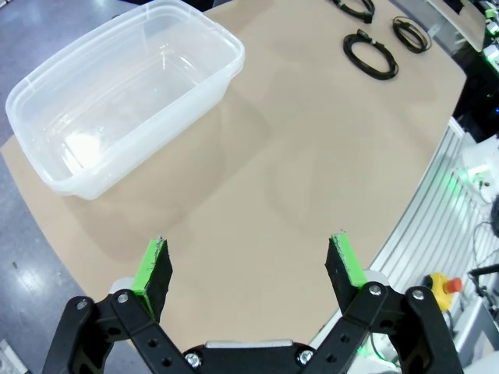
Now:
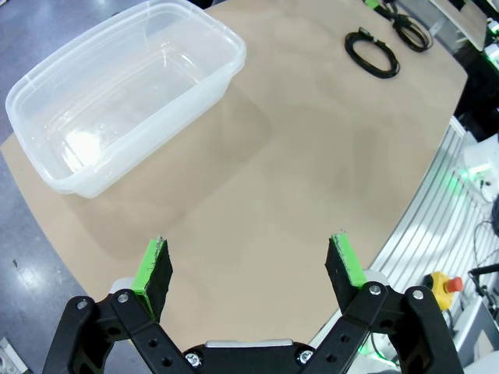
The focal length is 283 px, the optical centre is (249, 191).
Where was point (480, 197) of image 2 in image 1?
[479, 198]
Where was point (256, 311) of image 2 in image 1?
[255, 312]
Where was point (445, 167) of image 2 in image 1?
[444, 168]
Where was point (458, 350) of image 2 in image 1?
[458, 350]
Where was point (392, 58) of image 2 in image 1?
[391, 59]
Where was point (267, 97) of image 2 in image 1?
[266, 99]
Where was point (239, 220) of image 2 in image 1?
[238, 222]
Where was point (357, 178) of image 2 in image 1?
[356, 179]
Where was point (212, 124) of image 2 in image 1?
[211, 126]
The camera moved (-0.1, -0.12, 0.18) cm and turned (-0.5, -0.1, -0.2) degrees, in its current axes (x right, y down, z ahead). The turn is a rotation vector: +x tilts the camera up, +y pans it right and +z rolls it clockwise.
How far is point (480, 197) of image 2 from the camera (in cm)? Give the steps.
In image 1: (479, 198)
Lens distortion: too large to triangulate
Estimated depth: about 72.9 cm
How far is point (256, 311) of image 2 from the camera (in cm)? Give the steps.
In image 1: (255, 312)
Lens distortion: too large to triangulate
Estimated depth: about 38.0 cm
